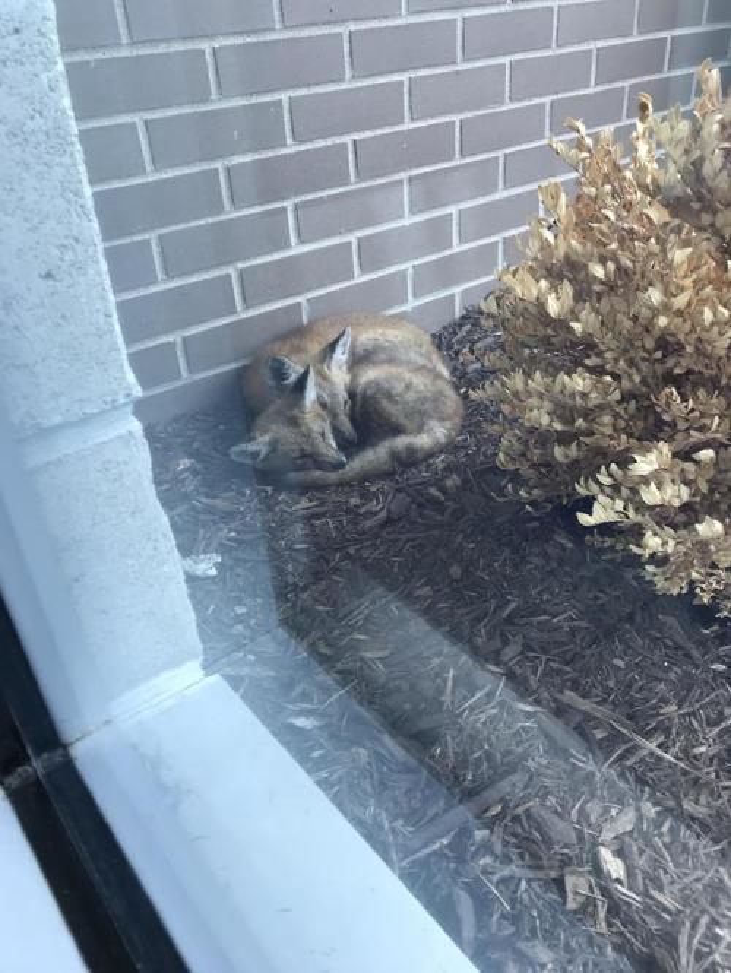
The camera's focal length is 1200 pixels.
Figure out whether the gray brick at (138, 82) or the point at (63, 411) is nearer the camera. the point at (63, 411)
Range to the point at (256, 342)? approximately 2.95 meters
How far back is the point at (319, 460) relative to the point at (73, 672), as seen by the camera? approximately 0.99 meters
